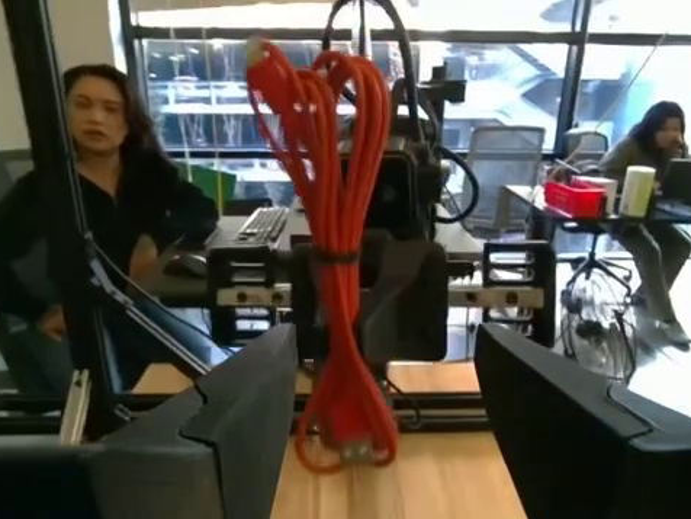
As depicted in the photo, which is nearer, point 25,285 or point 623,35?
point 25,285

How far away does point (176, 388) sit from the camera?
765 mm

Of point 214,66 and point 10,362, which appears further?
point 214,66

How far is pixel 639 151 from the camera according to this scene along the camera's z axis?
2340 mm

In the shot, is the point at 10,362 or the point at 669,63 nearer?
the point at 10,362

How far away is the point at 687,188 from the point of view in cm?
230.0

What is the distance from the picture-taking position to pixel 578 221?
7.121ft

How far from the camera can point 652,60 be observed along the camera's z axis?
10.888 feet

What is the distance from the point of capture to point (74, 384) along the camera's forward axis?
24.92 inches

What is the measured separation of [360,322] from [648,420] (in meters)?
0.114

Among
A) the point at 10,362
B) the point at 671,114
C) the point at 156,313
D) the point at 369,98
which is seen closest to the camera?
the point at 369,98

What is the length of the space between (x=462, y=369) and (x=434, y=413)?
0.149 metres

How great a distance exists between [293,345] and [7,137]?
321.5cm

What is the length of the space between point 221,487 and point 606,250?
377.1 centimetres

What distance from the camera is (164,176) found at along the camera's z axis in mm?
1418

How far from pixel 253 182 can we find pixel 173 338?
2981mm

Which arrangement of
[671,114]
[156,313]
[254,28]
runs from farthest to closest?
1. [254,28]
2. [671,114]
3. [156,313]

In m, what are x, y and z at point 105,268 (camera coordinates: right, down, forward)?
(-0.316, 0.012, 0.618)

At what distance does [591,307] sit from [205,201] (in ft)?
6.169

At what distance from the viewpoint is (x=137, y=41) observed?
317.3cm

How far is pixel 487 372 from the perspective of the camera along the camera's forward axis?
0.324ft

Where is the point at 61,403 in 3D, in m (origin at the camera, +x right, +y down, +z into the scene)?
(-0.432, 0.219, 0.712)

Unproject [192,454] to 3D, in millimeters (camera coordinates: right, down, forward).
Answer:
(-18, 22, 53)
